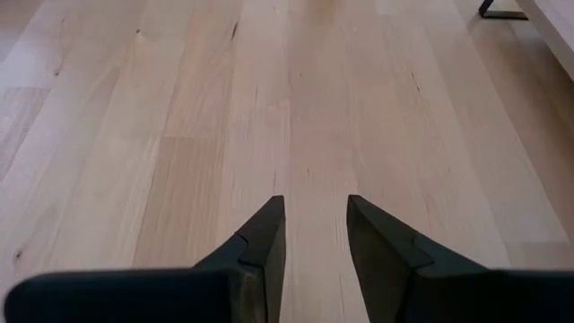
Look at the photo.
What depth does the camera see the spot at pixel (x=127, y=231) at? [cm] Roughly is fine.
about 18 cm
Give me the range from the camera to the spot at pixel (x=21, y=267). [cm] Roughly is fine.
about 16 cm
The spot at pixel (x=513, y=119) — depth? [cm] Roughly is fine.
about 24 cm
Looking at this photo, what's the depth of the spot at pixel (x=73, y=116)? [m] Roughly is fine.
about 0.22 m
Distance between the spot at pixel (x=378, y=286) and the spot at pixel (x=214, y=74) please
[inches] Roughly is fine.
about 9 in
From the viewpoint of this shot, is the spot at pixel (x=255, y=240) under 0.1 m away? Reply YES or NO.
YES
